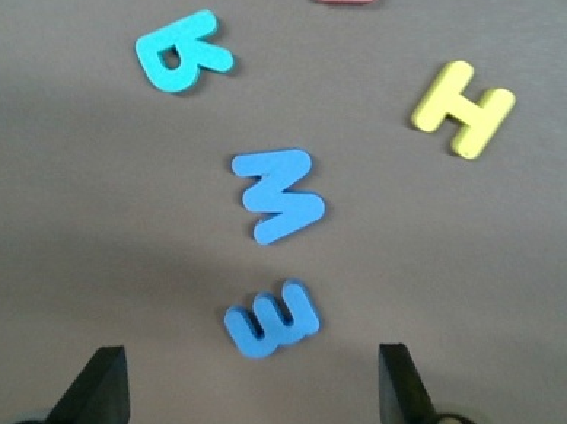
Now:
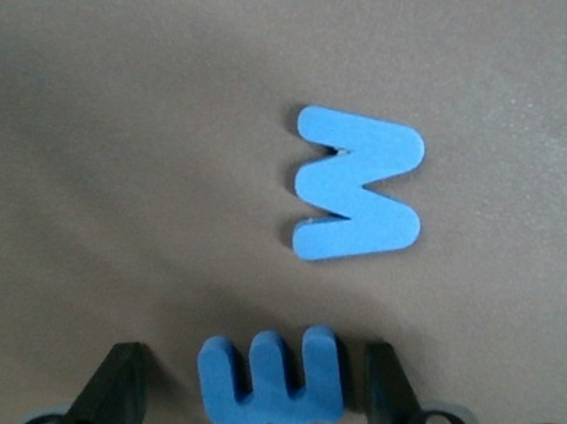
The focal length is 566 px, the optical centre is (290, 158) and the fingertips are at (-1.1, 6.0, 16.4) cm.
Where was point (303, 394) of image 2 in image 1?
[293, 321]
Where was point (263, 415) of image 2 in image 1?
[273, 342]
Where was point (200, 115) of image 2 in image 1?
[175, 181]
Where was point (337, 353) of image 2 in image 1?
[304, 292]
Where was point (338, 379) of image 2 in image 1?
[310, 306]
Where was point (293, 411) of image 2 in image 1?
[291, 333]
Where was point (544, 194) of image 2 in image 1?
[393, 157]
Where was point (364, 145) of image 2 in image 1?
[275, 168]
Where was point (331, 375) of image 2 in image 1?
[305, 305]
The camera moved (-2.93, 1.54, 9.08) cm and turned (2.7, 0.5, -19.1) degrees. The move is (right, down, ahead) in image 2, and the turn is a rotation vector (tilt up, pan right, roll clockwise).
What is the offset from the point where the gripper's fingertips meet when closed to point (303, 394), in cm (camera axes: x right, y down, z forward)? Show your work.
Match in image 1: (293, 321)
Lens distortion: small
With the camera's turn undone = (293, 321) rotated by (-2.7, -0.5, 19.1) degrees = (229, 341)
Disparity in x = 229 - 303 = -74 px
Pixels from centre = 229 - 290 = -61 px
Depth = (focal length * move right - pixels from centre * move ahead) / disparity = (566 * (-2.93) - (-61) * 9.08) / (-74) = (-1658.38 - (-553.88)) / (-74) = -1104.5 / (-74) = 14.9 cm
Right of the camera = (x - centre x) * depth / focal length = (303 - 290) * 14.9 / 566 = 0.3 cm
Down from the camera = (y - centre y) * depth / focal length = (394 - 158) * 14.9 / 566 = 6.2 cm
Offset = (right, down, depth) - fingertips = (0.3, 6.2, 14.9) - (-1.1, 6.0, 16.4) = (1.4, 0.2, -1.5) cm
Would closing now pinch that exact spot? yes
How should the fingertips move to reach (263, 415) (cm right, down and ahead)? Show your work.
Match in image 1: (273, 342)
Lens distortion: small
With the camera's turn undone = (273, 342) rotated by (-2.7, -0.5, 19.1) degrees = (203, 355)
Disparity in x = 203 - 263 = -60 px
Pixels from centre = 203 - 290 = -87 px
Depth = (focal length * move right - pixels from centre * move ahead) / disparity = (566 * (-2.93) - (-87) * 9.08) / (-60) = (-1658.38 - (-789.96)) / (-60) = -868.42 / (-60) = 14.5 cm
Right of the camera = (x - centre x) * depth / focal length = (263 - 290) * 14.5 / 566 = -0.7 cm
Down from the camera = (y - centre y) * depth / focal length = (415 - 158) * 14.5 / 566 = 6.6 cm
Offset = (right, down, depth) - fingertips = (-0.7, 6.6, 14.5) - (-1.1, 6.0, 16.4) = (0.4, 0.6, -1.9) cm
Would closing now pinch that exact spot? yes
